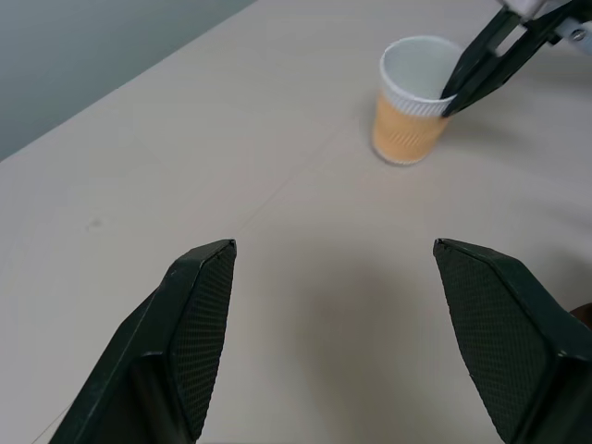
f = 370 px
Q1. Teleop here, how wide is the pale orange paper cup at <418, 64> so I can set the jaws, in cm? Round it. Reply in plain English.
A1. The span of the pale orange paper cup at <418, 64> from edge to edge is 5 cm.

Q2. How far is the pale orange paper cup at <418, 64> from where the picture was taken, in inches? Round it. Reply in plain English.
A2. Measured from the camera, the pale orange paper cup at <418, 64> is 12 in away.

